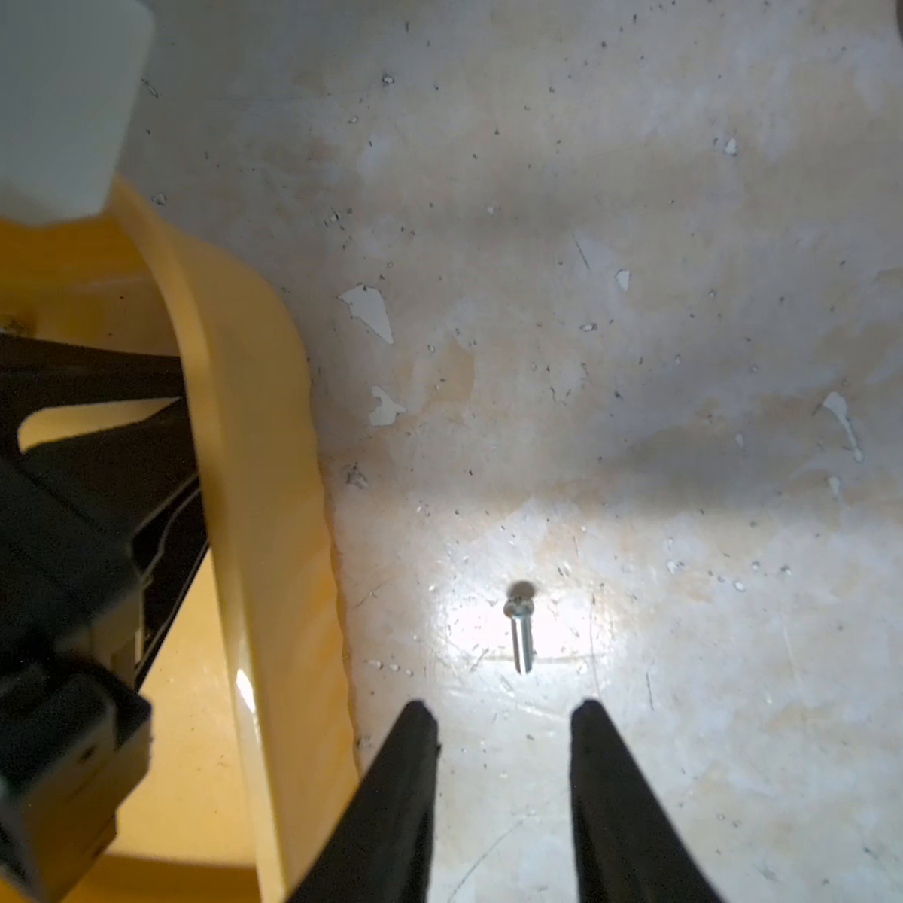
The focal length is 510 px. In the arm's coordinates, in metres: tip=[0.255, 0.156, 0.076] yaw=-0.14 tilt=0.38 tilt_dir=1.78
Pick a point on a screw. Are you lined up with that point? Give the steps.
Screw: pixel (518, 609)
Where the gripper would land: (505, 590)
Gap right in the image ≈ 0.005 m
Gap up in the image ≈ -0.004 m
Image right, in the arm's axes = (cos(yaw), sin(yaw)) = (cos(-0.14), sin(-0.14)) = (0.990, -0.140)
Image up, in the arm's axes = (-sin(yaw), cos(yaw)) = (0.140, 0.990)
Move = gap right × image right + gap up × image up = 0.005 × (0.990, -0.140) + (-0.004) × (0.140, 0.990) = (0.004, -0.005) m
Target = tip + move = (0.255, 0.156) + (0.004, -0.005) = (0.259, 0.151) m
Length of the move = √(0.004² + (-0.005)²) = 0.006 m
Lined up (within 0.02 m)? 0.006 < 0.02, so yes
